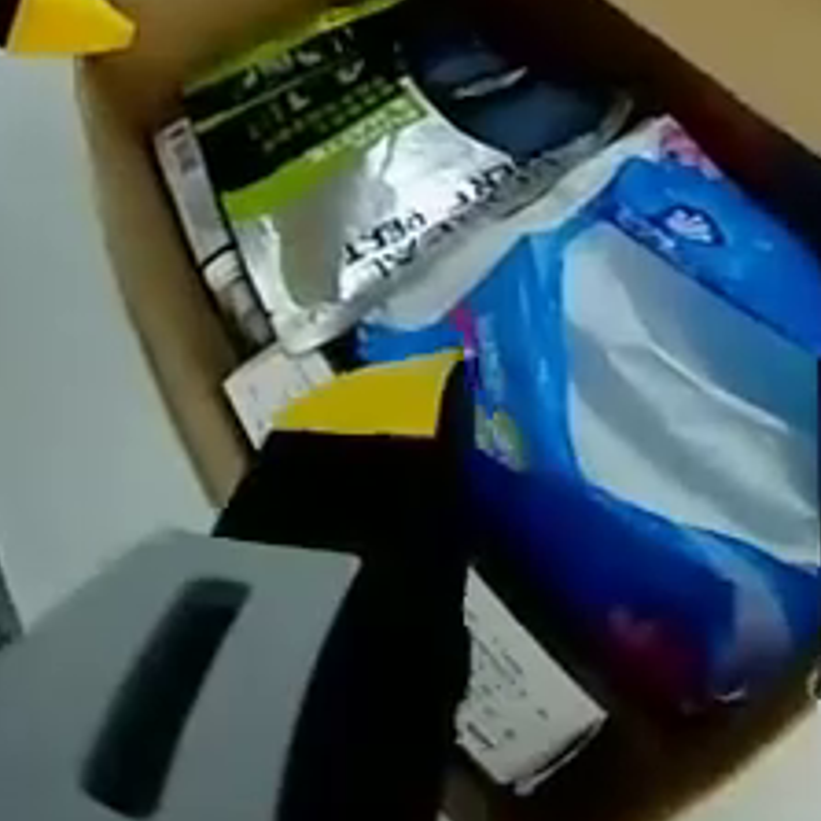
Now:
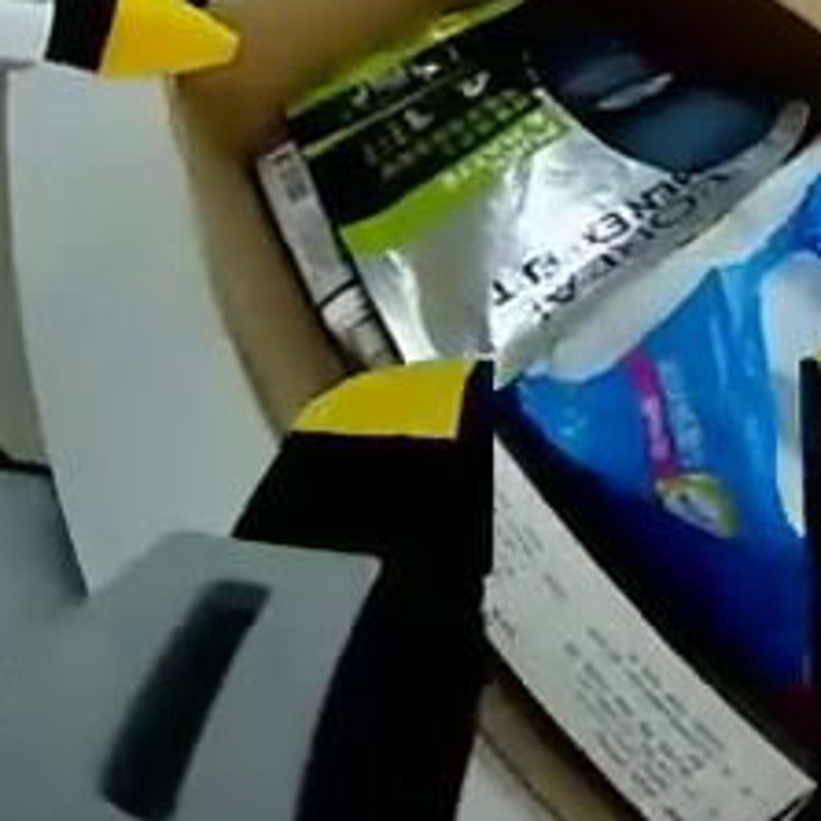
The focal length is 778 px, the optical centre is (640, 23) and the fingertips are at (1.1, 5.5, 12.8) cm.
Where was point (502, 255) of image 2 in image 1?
[357, 222]
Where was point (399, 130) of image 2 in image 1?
[280, 110]
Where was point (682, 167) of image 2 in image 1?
[523, 151]
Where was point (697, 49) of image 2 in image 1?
[552, 47]
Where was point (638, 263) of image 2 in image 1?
[470, 230]
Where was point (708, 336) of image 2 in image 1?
[517, 294]
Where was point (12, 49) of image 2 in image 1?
out of view
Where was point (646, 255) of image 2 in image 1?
[477, 224]
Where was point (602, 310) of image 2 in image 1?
[434, 271]
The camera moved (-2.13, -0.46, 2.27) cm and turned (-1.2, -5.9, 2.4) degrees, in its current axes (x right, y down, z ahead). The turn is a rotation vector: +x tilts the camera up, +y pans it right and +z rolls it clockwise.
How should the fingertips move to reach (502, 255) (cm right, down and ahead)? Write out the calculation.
Same point in image 1: (357, 222)
Lens distortion: too large to triangulate
Estimated depth ≈ 18.9 cm
Right of the camera ≈ -3.5 cm
Down from the camera ≈ 5.9 cm
Offset = (right, down, depth) - fingertips = (-3.5, 5.9, 18.9) - (1.1, 5.5, 12.8) = (-4.6, 0.4, 6.1) cm
Would the fingertips close on that exact spot? no
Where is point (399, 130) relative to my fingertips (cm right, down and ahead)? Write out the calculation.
Same point in image 1: (280, 110)
Lens distortion: too large to triangulate
Estimated depth ≈ 24.7 cm
Right of the camera ≈ -8.0 cm
Down from the camera ≈ 3.6 cm
Offset = (right, down, depth) - fingertips = (-8.0, 3.6, 24.7) - (1.1, 5.5, 12.8) = (-9.1, -1.9, 11.9) cm
Would the fingertips close on that exact spot? no
